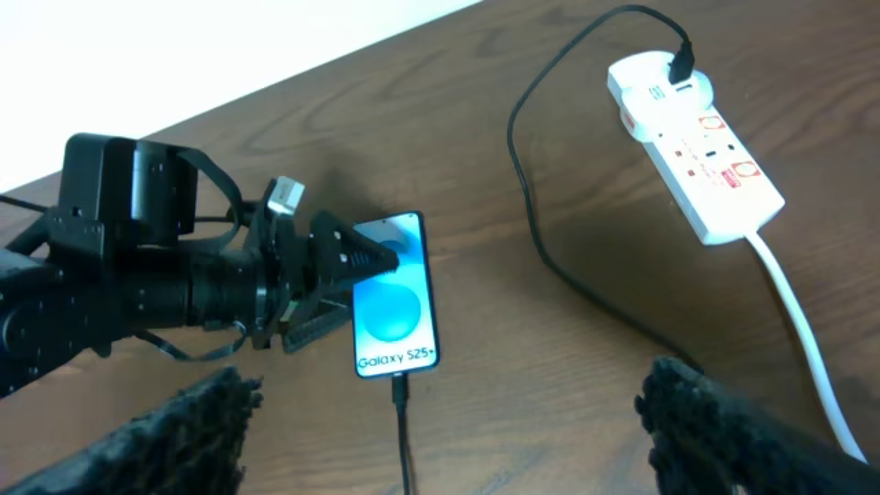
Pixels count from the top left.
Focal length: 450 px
- the strip @ column 695, row 138 forward offset from fingertips along the gripper's axis (millimeters): 317
- the phone @ column 395, row 297 along-axis offset from the gripper tips (millimeters): 290
- side offset from the fingertips to the phone @ column 395, row 297 (millimeters): 40 to the left
- the strip @ column 695, row 138 lateral position vs fingertips (millimeters): 222 to the right
